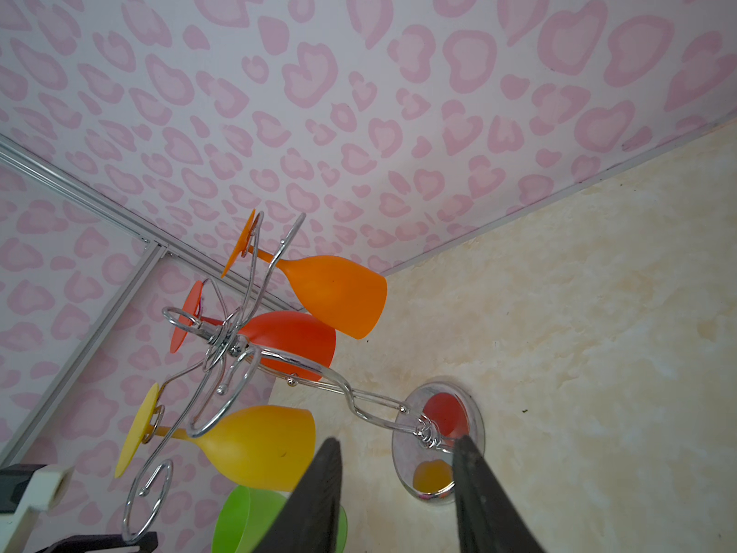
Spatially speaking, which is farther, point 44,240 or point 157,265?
point 157,265

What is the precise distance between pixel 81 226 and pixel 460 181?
0.830 meters

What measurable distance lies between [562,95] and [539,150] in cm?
7.9

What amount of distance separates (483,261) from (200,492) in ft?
2.658

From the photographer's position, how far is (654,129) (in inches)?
15.84

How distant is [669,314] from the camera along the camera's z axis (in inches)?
12.04

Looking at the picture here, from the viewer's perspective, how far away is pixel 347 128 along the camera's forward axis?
0.515 m

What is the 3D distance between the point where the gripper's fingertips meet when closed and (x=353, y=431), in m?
0.513

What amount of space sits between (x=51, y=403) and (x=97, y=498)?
0.643 ft

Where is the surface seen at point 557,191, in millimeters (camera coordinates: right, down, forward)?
(326, -137, 507)

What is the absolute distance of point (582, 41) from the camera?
0.355m

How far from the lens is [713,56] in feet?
1.093

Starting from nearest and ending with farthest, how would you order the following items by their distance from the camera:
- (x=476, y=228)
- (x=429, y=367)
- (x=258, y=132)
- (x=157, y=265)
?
(x=429, y=367) < (x=258, y=132) < (x=476, y=228) < (x=157, y=265)

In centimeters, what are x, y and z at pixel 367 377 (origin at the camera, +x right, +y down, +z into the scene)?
(0.1, 18.5, 60.5)

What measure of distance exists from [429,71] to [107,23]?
18.43 inches

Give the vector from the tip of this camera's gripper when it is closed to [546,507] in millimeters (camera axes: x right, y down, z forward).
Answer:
(180, 175, 213)

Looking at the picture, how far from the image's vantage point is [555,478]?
1.025 ft

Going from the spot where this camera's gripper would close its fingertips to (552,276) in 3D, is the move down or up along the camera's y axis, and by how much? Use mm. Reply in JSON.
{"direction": "up", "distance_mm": 50}

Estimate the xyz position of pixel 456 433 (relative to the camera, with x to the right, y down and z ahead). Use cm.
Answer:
(11.8, 19.4, 39.8)

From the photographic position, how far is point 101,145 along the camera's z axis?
0.657 m

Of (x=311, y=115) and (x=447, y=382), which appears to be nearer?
(x=447, y=382)

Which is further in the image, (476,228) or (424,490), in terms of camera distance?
(476,228)

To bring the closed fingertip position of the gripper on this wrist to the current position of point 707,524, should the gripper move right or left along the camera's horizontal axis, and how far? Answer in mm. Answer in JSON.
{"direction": "right", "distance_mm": 267}

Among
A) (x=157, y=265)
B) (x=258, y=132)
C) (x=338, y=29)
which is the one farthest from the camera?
(x=157, y=265)

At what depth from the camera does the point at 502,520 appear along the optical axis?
0.061 metres

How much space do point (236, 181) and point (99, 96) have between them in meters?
0.238

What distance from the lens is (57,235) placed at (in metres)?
0.717
